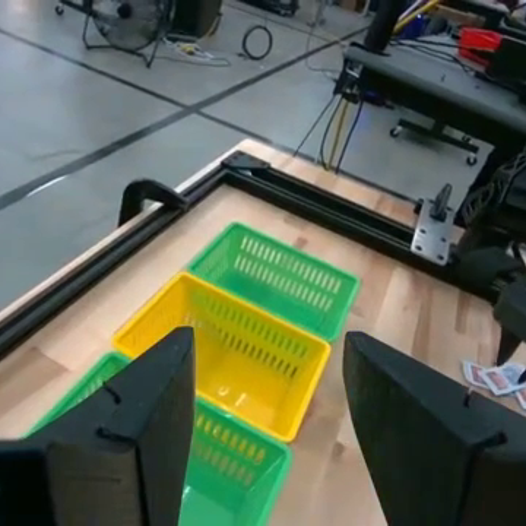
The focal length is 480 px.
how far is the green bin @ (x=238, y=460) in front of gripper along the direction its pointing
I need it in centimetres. 17.7
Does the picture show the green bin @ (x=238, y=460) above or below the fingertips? below
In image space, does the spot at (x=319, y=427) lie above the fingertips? no
